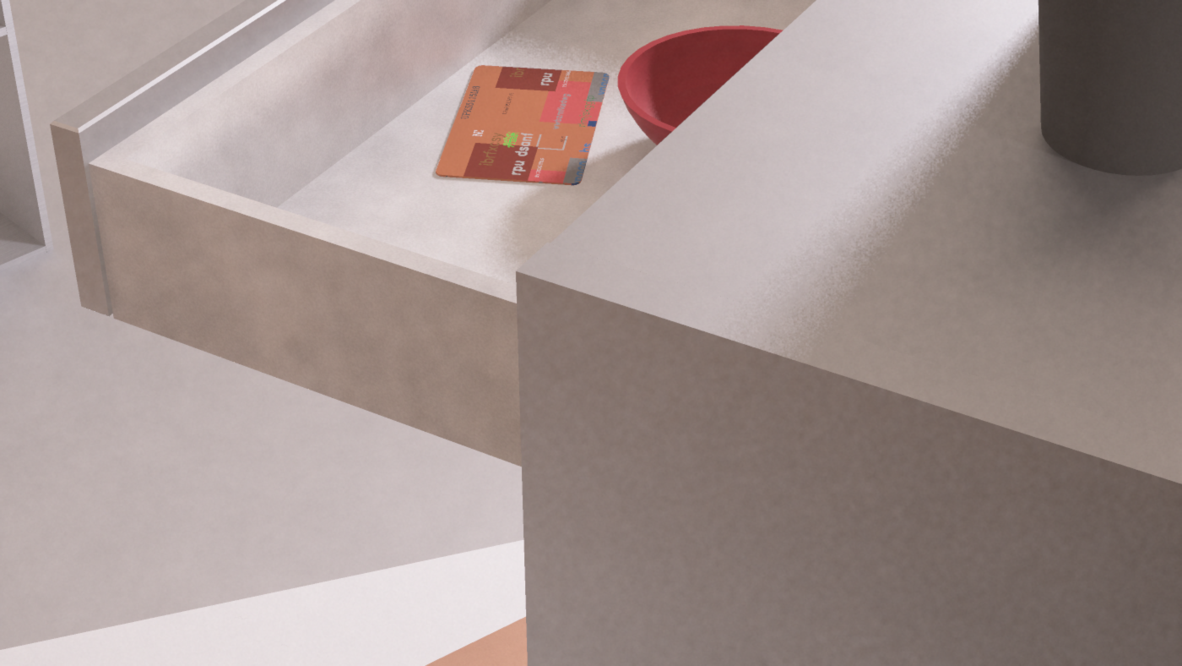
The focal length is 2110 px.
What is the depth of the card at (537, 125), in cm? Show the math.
Physical size: about 5.4 cm
Opposite edges: (455, 120), (594, 129)
Size in the image = sqrt((594 - 455)^2 + (129 - 120)^2) = 139 px
Depth = focal length * physical size / size in the image = 2110 * 5.4 / 139 = 82.0 cm
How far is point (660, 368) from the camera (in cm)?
55.2
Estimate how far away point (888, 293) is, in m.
0.55
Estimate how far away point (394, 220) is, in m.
0.75
